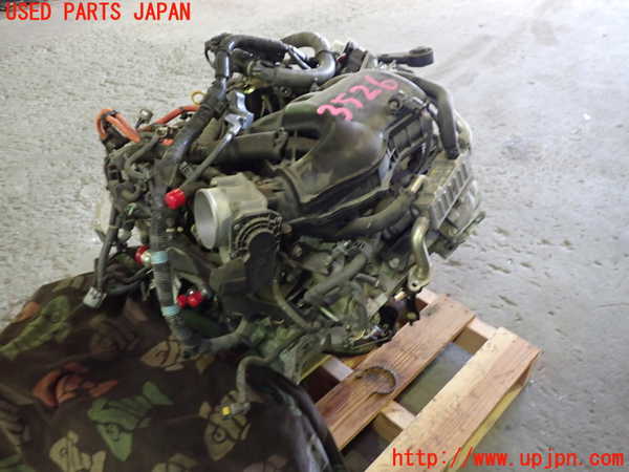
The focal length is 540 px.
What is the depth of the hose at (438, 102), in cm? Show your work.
Endpoints: (404, 71), (456, 158)
Physical size ≈ 19.3 cm
Size in pixels = √((456 - 404)² + (158 - 71)²) = 101 px
Distance = focal length · physical size / size in pixels = 540 · 19.3 / 101 = 103.2 cm
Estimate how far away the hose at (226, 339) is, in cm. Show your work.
Endpoints: (198, 352), (250, 324)
Physical size ≈ 9.6 cm
Size in pixels = √((250 - 198)² + (352 - 324)²) = 59 px
Distance = focal length · physical size / size in pixels = 540 · 9.6 / 59 = 87.9 cm
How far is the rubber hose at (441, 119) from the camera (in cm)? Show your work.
Endpoints: (404, 71), (456, 158)
Physical size ≈ 19.3 cm
Size in pixels = √((456 - 404)² + (158 - 71)²) = 101 px
Distance = focal length · physical size / size in pixels = 540 · 19.3 / 101 = 103.2 cm
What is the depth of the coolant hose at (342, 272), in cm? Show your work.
Endpoints: (309, 304), (375, 239)
Physical size ≈ 15.6 cm
Size in pixels = √((375 - 309)² + (304 - 239)²) = 93 px
Distance = focal length · physical size / size in pixels = 540 · 15.6 / 93 = 90.6 cm
